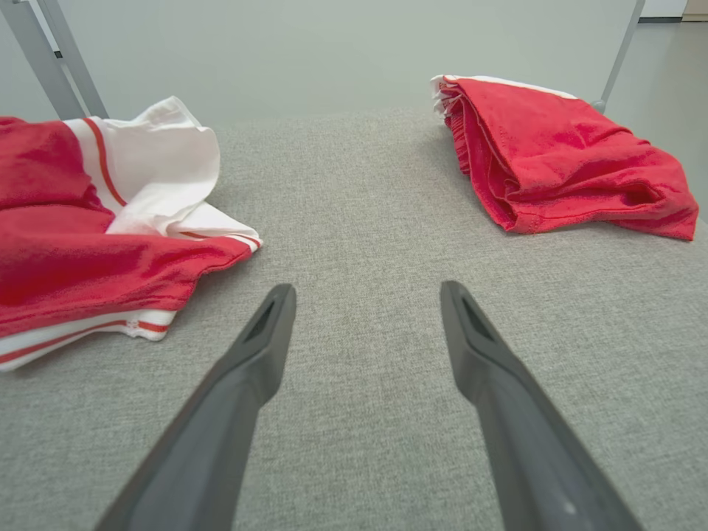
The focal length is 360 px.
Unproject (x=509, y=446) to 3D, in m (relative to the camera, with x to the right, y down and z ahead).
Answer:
(0.028, 0.032, 0.064)

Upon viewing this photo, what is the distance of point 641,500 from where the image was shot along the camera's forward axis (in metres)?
0.127

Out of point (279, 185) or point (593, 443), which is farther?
point (279, 185)

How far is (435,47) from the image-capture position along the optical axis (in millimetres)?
639

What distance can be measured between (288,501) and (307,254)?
0.405 feet

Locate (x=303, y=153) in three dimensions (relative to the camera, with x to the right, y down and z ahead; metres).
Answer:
(-0.043, -0.094, 0.306)

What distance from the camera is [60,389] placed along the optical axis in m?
0.155

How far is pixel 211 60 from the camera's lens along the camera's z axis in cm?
59.5

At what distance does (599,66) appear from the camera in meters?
0.707

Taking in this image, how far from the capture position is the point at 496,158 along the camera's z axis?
0.226 m

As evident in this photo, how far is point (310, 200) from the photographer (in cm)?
25.2

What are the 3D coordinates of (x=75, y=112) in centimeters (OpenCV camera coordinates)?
(-48.0, -26.4, 60.8)

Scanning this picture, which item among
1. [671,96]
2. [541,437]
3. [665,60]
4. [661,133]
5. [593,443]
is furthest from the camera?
[665,60]

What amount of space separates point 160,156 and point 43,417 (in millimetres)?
147

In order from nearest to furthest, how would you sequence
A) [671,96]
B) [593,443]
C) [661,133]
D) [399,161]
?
1. [593,443]
2. [399,161]
3. [661,133]
4. [671,96]

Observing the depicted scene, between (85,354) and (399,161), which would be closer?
(85,354)

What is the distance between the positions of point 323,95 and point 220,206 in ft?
1.633

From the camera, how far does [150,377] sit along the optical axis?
0.159 metres

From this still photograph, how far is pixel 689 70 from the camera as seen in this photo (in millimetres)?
2097

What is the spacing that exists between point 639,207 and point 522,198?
70 millimetres

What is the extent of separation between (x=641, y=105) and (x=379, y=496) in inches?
92.07

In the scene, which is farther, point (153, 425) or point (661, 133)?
point (661, 133)

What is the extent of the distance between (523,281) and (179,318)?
0.182 metres
